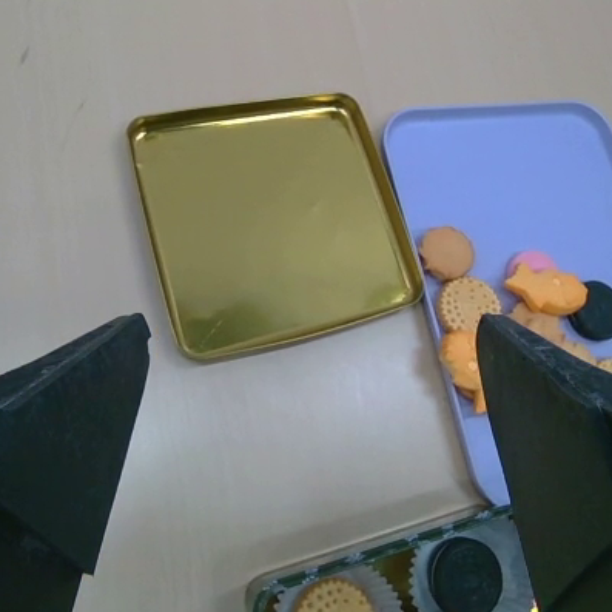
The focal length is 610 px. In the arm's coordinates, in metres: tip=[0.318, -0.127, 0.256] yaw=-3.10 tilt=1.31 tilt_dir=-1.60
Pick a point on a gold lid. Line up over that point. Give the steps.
Gold lid: pixel (262, 211)
Spot straight below the gripper: (224, 443)
Offset right in the picture: about 0.017 m
Offset up in the picture: about 0.156 m
Picture right, in the arm's axes = (cos(yaw), sin(yaw)) = (cos(-3.10), sin(-3.10)) = (-0.999, -0.042)
Picture up, in the arm's axes = (-sin(yaw), cos(yaw)) = (0.042, -0.999)
Move = offset right * picture right + offset up * picture up = 0.017 * (-0.999, -0.042) + 0.156 * (0.042, -0.999) = (-0.010, -0.157) m
New position = tip + move = (0.318, -0.127) + (-0.010, -0.157) = (0.308, -0.284) m
Distance to move = sqrt((-0.010)^2 + (-0.157)^2) = 0.157 m
Already lined up (within 0.02 m)? 0.157 >= 0.02, so no
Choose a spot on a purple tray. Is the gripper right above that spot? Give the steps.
Purple tray: pixel (517, 165)
Spot straight below the gripper: (224, 443)
Offset right in the picture: about 0.224 m
Offset up in the picture: about 0.225 m
Picture right, in the arm's axes = (cos(yaw), sin(yaw)) = (cos(-3.10), sin(-3.10)) = (-0.999, -0.042)
Picture up, in the arm's axes = (-sin(yaw), cos(yaw)) = (0.042, -0.999)
Move = offset right * picture right + offset up * picture up = 0.224 * (-0.999, -0.042) + 0.225 * (0.042, -0.999) = (-0.214, -0.234) m
New position = tip + move = (0.318, -0.127) + (-0.214, -0.234) = (0.104, -0.361) m
Distance to move = sqrt((-0.214)^2 + (-0.234)^2) = 0.317 m
Lined up (within 0.02 m)? 0.317 >= 0.02, so no
